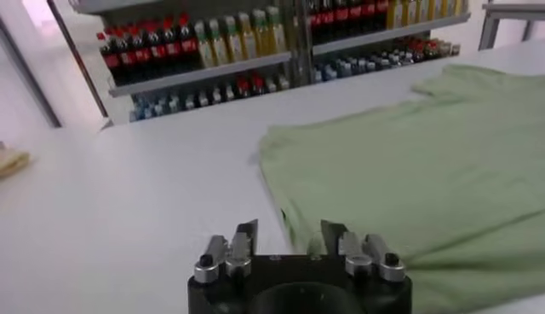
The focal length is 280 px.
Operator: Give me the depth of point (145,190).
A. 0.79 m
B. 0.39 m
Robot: B.
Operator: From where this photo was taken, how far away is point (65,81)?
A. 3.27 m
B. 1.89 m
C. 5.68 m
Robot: B.
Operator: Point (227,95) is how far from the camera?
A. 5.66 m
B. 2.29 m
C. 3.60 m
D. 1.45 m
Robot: D.
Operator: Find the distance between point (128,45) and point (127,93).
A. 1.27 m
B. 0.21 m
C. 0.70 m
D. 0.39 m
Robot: B.
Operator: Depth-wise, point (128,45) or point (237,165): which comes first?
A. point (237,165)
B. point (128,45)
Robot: A.
